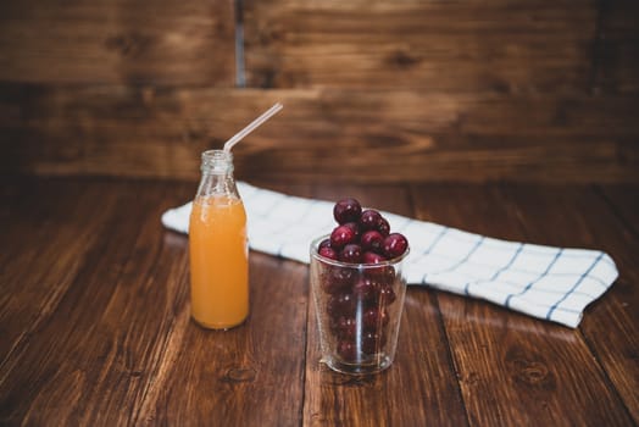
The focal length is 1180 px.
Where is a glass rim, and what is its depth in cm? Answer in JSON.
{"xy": [350, 264], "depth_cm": 104.7}
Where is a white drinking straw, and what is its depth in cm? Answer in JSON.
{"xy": [251, 126], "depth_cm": 110.5}
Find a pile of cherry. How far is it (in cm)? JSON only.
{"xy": [360, 279], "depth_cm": 104.8}
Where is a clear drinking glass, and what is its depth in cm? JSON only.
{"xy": [357, 311], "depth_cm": 105.9}
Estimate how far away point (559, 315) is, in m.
1.170
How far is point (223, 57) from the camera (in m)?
1.622
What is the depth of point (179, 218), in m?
1.414
